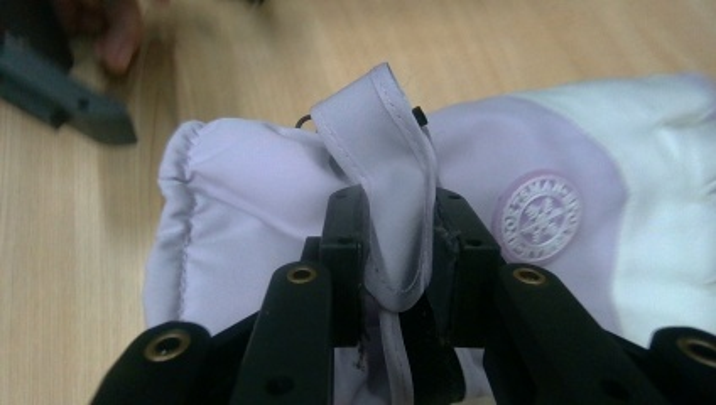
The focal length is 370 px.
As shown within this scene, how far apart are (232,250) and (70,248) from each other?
91 millimetres

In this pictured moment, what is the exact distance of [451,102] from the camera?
0.750 ft

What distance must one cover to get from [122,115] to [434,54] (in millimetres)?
191

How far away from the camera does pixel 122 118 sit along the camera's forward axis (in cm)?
11.8

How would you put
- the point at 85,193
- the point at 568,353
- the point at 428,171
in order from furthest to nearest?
the point at 85,193 > the point at 428,171 > the point at 568,353

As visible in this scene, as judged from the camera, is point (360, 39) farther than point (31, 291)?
Yes

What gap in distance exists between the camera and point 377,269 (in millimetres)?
95

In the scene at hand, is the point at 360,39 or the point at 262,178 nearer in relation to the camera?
the point at 262,178

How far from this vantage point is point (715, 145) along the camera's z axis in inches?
6.35

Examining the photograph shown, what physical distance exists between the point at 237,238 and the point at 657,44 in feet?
1.050

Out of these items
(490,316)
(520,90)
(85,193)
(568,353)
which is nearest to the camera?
(568,353)

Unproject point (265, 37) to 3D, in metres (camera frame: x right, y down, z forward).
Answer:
(-0.058, -0.105, 0.233)

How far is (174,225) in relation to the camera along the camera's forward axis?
0.501 ft

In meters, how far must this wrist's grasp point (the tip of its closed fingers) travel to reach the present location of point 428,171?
0.023

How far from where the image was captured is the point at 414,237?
96 millimetres

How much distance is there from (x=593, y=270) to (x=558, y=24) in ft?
0.646

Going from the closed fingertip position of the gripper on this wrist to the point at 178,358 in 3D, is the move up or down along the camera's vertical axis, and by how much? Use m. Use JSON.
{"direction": "down", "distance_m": 0.017}

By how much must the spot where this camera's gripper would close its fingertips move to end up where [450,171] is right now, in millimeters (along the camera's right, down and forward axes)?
(33, -20, 54)

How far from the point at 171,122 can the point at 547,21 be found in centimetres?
26.4

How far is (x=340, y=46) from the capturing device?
0.775ft

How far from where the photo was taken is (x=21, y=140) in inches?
7.51

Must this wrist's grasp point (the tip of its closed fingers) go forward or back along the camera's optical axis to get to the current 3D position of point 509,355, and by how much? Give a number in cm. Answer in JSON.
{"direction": "back", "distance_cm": 4.7}

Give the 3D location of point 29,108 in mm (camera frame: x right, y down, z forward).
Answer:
(-100, -29, 112)

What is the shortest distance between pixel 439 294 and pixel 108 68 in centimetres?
22.8

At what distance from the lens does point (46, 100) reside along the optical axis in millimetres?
112

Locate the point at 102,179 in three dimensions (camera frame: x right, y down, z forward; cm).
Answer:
(-13.2, -1.2, 18.8)

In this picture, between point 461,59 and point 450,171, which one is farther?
point 461,59
